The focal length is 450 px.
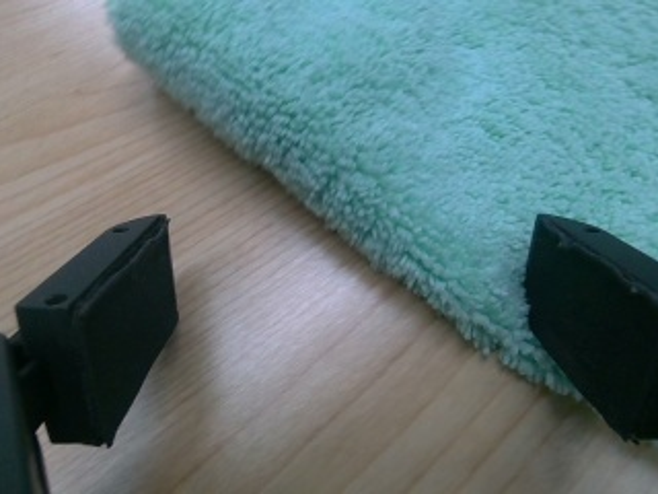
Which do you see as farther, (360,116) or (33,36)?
(33,36)

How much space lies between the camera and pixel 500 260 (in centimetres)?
9.4

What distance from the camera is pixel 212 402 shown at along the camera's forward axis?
0.312 ft

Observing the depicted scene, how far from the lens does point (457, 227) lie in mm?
95

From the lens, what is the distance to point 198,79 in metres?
0.11

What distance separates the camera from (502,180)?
0.10 meters

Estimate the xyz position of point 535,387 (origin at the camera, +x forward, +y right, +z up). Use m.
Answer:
(0.097, 0.045, -0.030)

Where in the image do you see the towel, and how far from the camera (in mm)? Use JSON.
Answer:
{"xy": [459, 132], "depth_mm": 105}

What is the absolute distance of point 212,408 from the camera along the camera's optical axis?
94mm

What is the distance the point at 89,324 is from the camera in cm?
6.5

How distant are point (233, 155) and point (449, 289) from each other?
67 millimetres

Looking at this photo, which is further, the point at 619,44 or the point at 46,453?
the point at 619,44

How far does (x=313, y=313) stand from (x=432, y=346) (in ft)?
0.09

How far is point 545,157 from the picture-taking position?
0.10 m

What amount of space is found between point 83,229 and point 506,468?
0.11 m

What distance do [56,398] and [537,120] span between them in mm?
115

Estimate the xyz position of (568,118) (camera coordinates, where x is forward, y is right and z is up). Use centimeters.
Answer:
(11.0, 5.9, 3.2)

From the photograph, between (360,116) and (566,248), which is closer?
(566,248)
